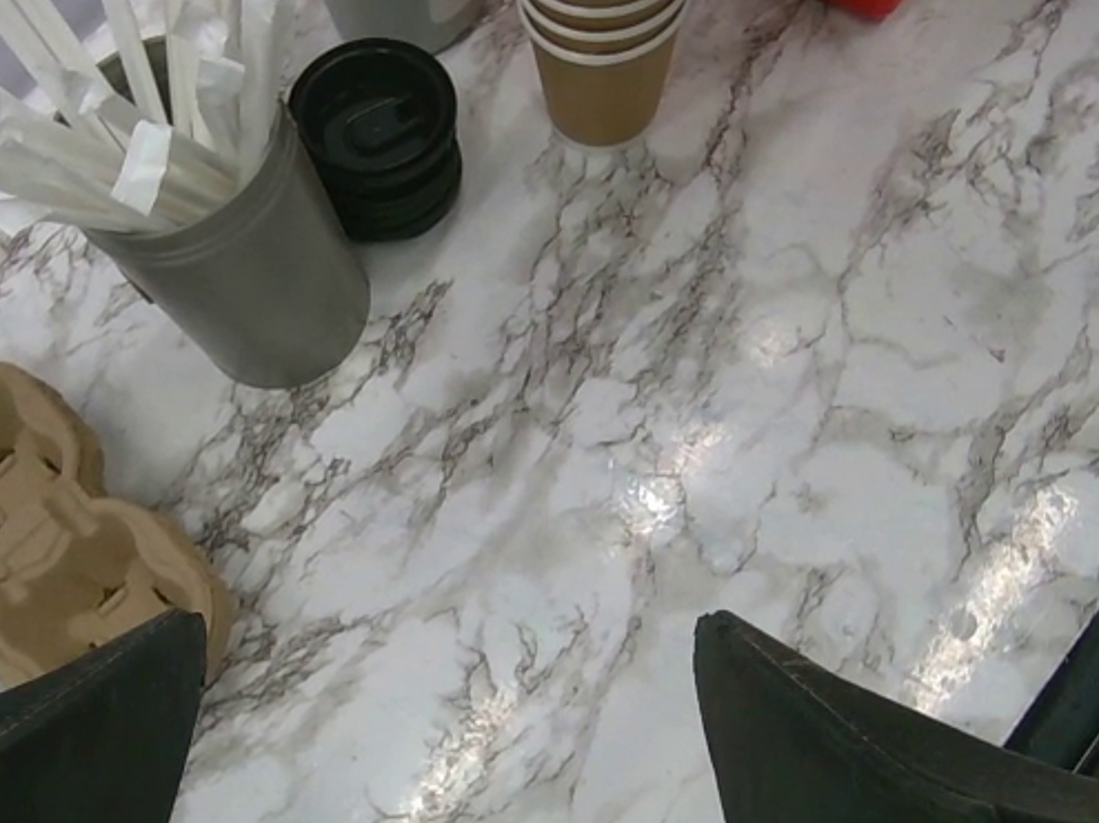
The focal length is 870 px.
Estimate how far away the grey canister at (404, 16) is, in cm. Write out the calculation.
Physical size ≈ 9.0 cm
Edges: (334, 16), (478, 16)
Size in pixels = 478 − 334 = 144 px
Distance = focal length × physical size ÷ size in pixels = 870 × 9.0 ÷ 144 = 54.4 cm
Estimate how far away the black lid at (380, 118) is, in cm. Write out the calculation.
Physical size ≈ 10.2 cm
Edges: (344, 46), (432, 222)
Size in pixels = √((432 − 344)² + (222 − 46)²) = 197 px
Distance = focal length × physical size ÷ size in pixels = 870 × 10.2 ÷ 197 = 45.0 cm
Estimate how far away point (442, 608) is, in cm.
46.3
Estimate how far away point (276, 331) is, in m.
0.452
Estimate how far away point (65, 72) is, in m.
0.305
